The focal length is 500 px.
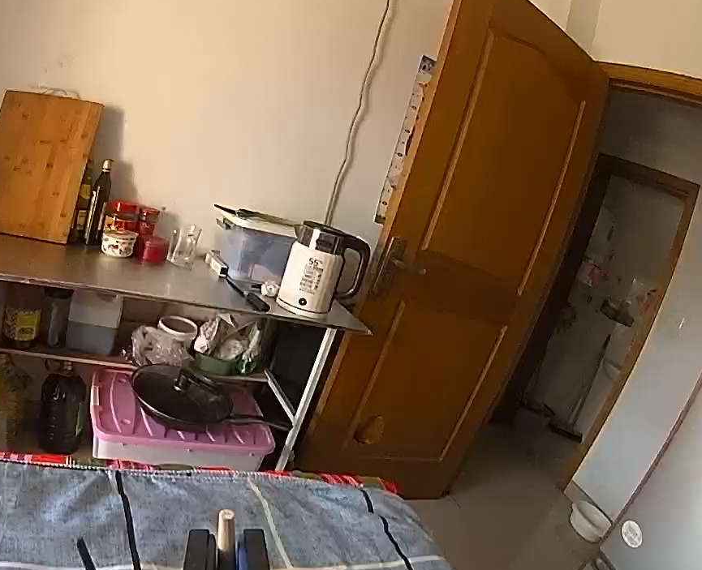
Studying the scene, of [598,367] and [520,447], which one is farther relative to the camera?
[598,367]

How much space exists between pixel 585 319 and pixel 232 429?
3.081m

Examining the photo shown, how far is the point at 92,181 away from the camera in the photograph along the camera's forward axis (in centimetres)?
134.5

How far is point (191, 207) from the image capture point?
5.076 ft

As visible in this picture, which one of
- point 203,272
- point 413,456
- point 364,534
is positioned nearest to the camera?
point 364,534

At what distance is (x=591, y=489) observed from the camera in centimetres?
258.1

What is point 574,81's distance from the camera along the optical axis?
64.42 inches

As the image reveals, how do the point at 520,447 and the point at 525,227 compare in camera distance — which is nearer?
the point at 525,227

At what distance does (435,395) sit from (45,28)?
5.941 feet

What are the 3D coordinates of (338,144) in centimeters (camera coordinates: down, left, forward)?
(-49.8, 2.3, 172.4)

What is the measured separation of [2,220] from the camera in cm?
120.4

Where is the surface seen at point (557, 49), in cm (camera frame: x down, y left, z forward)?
(-88.6, -77.9, 156.0)

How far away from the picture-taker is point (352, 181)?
179.2 cm

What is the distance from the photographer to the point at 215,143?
1528 millimetres

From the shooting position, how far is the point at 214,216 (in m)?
1.592

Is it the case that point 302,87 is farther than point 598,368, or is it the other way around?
point 598,368

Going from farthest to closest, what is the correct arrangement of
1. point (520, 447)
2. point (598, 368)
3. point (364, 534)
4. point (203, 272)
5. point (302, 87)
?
1. point (598, 368)
2. point (520, 447)
3. point (302, 87)
4. point (203, 272)
5. point (364, 534)

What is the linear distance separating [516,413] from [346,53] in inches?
108.63

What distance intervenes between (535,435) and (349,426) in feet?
7.693

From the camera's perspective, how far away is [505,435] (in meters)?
3.185

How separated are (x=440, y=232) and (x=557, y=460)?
2.417 metres

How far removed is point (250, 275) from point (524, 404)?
8.944ft

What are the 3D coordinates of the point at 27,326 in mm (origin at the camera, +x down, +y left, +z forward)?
(82, 946, 1258)
